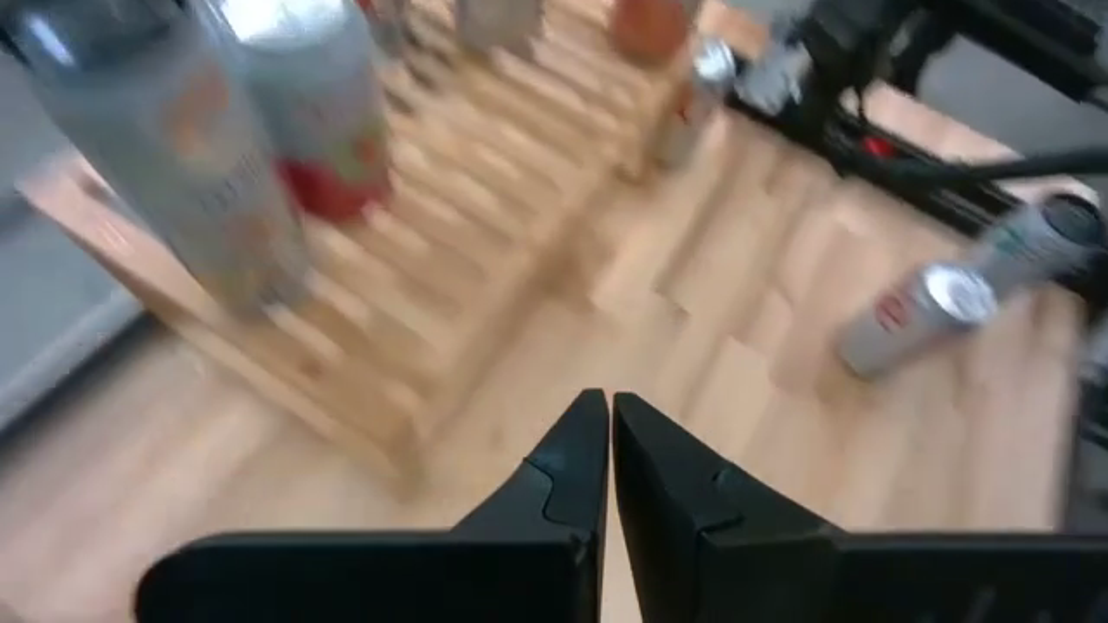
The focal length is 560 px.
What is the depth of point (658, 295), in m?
0.53
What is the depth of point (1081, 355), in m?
0.57
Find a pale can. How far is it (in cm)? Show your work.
Position in the image: (1044, 243)
Edge pixels: (1020, 207), (1048, 278)
Size in the image = √((1048 − 1020)² + (278 − 207)²) = 76 px
Actual size ≈ 6.4 cm
Distance = focal length × actual size / size in the image = 560 × 6.4 / 76 = 47.2 cm
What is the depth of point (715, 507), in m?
0.06
